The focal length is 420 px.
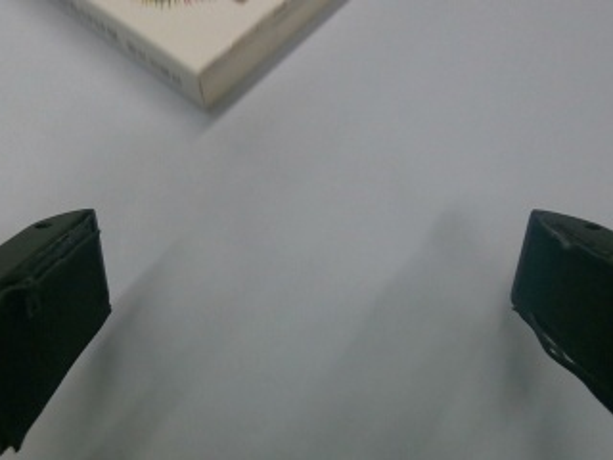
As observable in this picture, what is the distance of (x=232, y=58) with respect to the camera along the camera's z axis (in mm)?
127

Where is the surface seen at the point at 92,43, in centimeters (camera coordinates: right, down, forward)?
(-7.3, -6.4, 13.8)

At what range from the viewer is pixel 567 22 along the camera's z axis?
0.156 m

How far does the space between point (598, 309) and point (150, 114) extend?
0.406ft

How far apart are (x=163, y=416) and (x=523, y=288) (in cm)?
8.5

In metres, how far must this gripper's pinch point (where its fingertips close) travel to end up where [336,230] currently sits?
0.007

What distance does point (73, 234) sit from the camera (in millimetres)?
74

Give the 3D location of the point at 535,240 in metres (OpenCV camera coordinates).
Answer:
(0.045, 0.002, 0.084)

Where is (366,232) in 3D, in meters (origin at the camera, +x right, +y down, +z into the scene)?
(0.017, 0.001, 0.118)

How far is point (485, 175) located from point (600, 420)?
69mm

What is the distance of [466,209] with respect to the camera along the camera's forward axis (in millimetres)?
123

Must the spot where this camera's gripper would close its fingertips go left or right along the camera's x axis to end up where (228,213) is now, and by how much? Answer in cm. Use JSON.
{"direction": "left", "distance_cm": 2.6}

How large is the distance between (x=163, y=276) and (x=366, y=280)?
0.177 ft

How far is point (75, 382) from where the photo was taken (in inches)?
3.83

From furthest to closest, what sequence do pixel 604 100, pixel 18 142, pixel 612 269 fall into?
pixel 604 100 > pixel 18 142 > pixel 612 269

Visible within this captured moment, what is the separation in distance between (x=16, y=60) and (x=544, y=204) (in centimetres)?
17.4

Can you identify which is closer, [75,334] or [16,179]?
[75,334]

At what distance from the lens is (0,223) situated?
4.36 inches

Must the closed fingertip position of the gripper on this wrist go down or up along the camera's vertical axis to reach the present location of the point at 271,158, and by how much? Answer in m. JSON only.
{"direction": "up", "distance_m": 0.024}

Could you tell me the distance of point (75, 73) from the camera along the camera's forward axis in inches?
5.22

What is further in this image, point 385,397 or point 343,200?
point 343,200

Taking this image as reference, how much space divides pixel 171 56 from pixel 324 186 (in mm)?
60

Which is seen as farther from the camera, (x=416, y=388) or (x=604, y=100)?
(x=604, y=100)

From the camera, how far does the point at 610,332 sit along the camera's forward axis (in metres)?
0.070

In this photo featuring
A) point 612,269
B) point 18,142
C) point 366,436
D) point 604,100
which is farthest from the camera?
point 604,100

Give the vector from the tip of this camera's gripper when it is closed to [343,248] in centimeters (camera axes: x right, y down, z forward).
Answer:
(0.6, 0.3, 0.4)

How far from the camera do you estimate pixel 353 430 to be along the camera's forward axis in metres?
0.098
